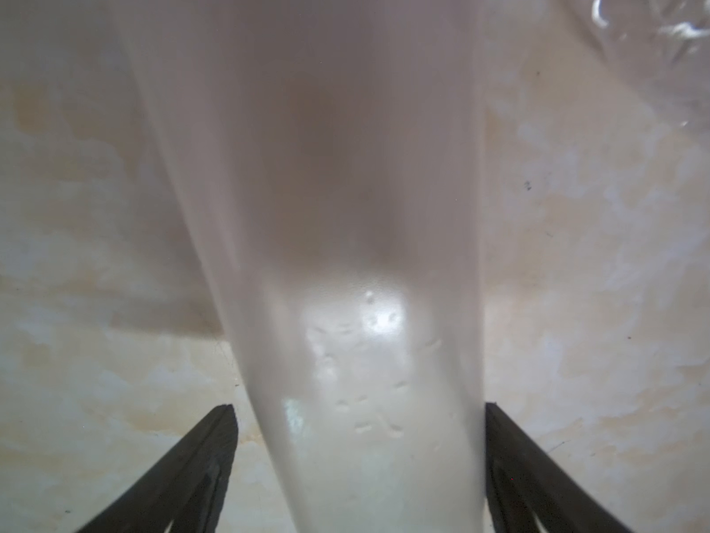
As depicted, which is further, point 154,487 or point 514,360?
point 514,360

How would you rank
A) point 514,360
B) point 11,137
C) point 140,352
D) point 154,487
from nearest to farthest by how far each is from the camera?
point 154,487 < point 11,137 < point 140,352 < point 514,360

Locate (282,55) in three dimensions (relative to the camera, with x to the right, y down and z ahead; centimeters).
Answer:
(-2.1, -5.7, 8.3)

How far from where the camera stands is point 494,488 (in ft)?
0.28

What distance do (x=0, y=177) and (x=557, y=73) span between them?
17.8 centimetres

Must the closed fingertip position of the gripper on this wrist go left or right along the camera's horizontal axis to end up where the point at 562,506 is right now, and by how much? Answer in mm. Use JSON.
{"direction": "right", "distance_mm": 42}

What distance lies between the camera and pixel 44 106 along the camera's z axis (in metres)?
0.08

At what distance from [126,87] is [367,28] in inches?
2.81

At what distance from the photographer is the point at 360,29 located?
0.277 ft

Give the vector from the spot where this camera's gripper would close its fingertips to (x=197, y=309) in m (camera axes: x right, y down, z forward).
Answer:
(-0.057, -0.032, 0.014)

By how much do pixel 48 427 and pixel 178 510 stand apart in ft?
0.31

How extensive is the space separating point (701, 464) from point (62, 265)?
1.177 feet

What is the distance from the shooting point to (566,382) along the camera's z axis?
6.07 inches

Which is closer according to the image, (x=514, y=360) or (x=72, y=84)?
(x=72, y=84)

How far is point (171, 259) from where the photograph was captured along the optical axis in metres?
0.10

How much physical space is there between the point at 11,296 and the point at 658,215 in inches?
9.70

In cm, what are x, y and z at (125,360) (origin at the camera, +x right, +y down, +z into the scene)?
(-8.7, 3.3, 11.3)

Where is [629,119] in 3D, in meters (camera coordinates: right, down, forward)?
(0.102, -0.051, 0.110)

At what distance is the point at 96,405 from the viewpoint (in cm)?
11.8

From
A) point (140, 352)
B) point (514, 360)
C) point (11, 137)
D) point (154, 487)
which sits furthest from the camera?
point (514, 360)

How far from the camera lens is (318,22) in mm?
82

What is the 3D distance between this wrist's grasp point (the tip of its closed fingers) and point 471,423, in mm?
72

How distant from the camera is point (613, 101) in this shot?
0.11 m

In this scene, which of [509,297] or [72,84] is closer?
[72,84]

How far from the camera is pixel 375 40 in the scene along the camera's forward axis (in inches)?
3.39

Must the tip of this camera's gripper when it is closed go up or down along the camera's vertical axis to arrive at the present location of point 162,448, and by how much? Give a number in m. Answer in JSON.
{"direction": "down", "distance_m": 0.026}
